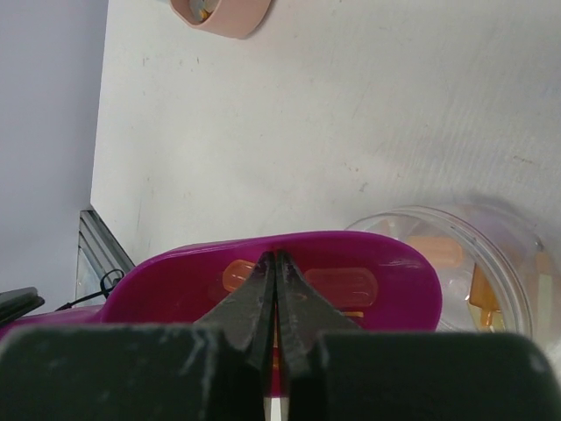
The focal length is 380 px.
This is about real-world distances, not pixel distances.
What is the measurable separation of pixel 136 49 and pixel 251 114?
0.267 metres

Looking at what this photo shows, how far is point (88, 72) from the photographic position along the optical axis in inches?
24.04

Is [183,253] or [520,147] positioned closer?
[183,253]

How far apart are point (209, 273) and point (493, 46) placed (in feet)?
0.528

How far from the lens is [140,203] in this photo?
1.581 ft

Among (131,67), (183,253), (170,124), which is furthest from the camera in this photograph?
(131,67)

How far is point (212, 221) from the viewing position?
0.353 metres

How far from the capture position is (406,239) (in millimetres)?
204

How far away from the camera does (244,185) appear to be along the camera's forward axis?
0.314 meters

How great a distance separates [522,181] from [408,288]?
0.075m

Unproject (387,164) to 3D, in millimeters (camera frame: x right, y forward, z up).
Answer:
(61, 214, 26)

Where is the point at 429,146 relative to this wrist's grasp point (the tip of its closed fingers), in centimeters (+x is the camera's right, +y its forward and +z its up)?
(7.9, 4.7, 5.2)

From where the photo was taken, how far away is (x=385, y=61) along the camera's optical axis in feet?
0.701

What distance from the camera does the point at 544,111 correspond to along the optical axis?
6.22 inches

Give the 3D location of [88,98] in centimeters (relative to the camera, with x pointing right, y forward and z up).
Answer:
(-32.0, 62.8, 18.7)

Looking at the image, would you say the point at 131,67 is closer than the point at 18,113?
Yes

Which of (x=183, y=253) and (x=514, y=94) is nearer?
(x=183, y=253)

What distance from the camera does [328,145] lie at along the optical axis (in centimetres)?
24.6

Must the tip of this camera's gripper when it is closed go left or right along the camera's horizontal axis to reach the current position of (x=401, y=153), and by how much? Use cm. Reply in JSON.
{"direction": "right", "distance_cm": 6.8}

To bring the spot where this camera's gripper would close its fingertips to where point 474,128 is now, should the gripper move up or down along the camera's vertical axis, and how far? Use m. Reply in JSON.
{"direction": "up", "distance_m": 0.058}

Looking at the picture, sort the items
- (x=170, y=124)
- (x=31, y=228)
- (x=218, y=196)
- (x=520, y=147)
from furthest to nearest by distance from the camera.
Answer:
(x=31, y=228) → (x=170, y=124) → (x=218, y=196) → (x=520, y=147)

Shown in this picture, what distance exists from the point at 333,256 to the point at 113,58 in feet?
1.747

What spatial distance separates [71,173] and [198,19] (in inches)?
19.00

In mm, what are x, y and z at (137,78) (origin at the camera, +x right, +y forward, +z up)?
(-182, 477, 167)

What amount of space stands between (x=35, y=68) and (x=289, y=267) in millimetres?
633

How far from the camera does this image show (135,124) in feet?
1.594

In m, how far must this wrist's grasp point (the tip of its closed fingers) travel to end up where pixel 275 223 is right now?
0.138
